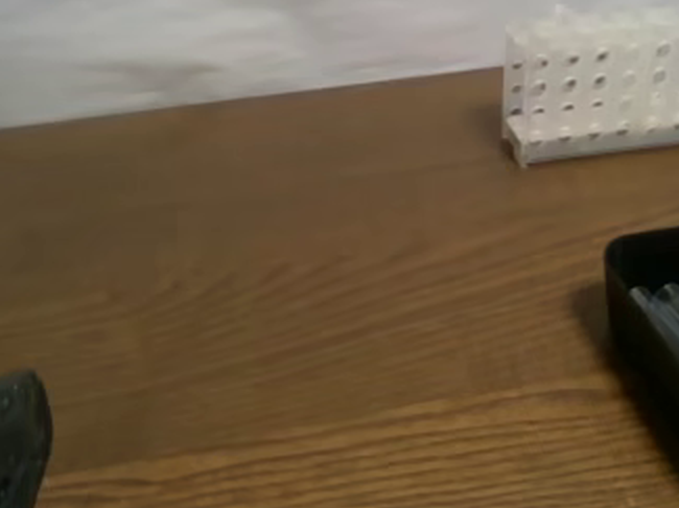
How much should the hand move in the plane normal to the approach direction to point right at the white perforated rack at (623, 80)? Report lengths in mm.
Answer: 163 mm to the right, 82 mm down
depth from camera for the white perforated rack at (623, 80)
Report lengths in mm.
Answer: ~475 mm
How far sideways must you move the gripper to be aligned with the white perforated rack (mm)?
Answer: 163 mm to the right
